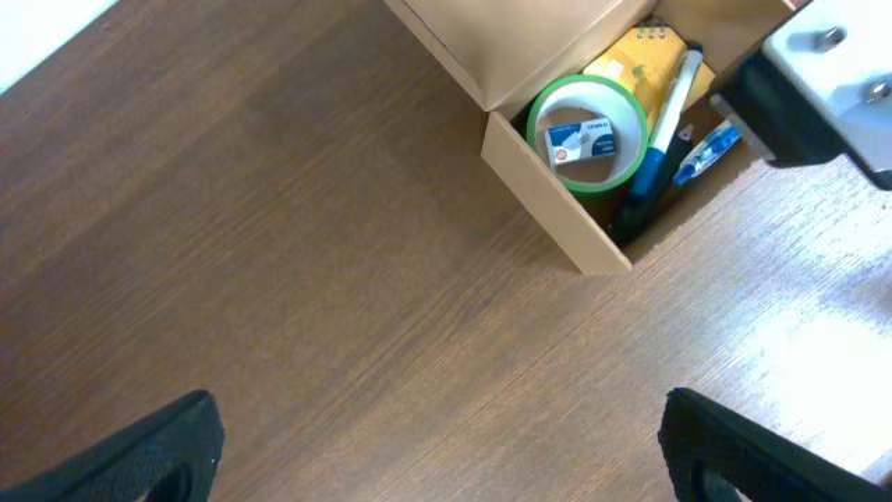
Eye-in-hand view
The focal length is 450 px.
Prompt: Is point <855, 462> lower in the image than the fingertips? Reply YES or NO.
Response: YES.

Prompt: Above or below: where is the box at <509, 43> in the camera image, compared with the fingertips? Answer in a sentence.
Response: The box at <509, 43> appears above the fingertips in the camera image.

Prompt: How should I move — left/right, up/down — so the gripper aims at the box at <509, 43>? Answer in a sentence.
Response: Aligning the claw with the box at <509, 43> in the gripper frame takes 4.0 cm right and 6.5 cm up.

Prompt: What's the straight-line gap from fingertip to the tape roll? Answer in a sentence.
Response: From the end effector fingertips to the tape roll it is 32.4 cm.

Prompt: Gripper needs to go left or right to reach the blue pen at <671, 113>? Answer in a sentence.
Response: From the hand's current position, the blue pen at <671, 113> is to the right.

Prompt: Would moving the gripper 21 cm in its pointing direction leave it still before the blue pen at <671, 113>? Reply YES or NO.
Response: YES.

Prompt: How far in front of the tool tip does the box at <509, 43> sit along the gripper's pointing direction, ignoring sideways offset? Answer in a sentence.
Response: Projected onto the approach axis, the distance from the fingertips to the box at <509, 43> comes to 24.7 cm.

